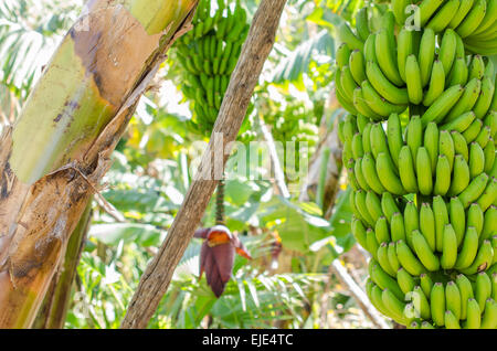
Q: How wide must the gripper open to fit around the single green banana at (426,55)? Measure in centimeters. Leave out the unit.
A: 3.8
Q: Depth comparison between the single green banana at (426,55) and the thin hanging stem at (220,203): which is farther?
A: thin hanging stem
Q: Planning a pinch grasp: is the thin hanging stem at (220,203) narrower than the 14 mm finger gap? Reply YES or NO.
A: NO
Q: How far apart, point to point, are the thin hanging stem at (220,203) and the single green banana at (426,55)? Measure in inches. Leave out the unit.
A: 47.5
